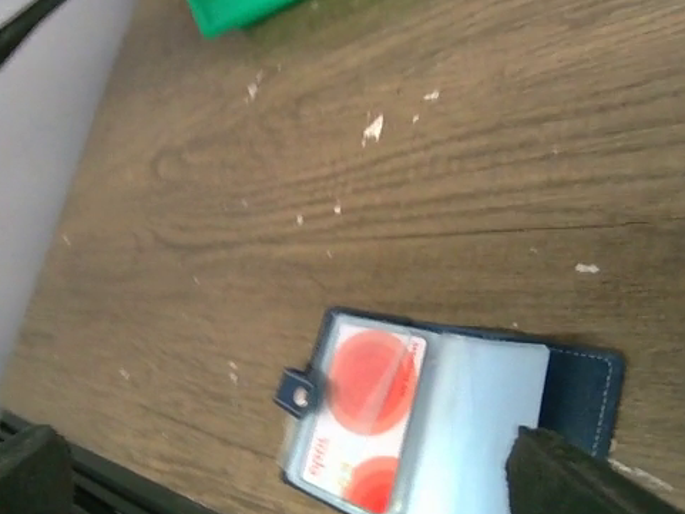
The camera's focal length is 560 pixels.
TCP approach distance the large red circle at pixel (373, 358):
168 mm
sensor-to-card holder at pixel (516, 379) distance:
230 mm
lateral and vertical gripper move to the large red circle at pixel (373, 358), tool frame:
44 mm right, 95 mm down
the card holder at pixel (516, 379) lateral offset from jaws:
95 mm right
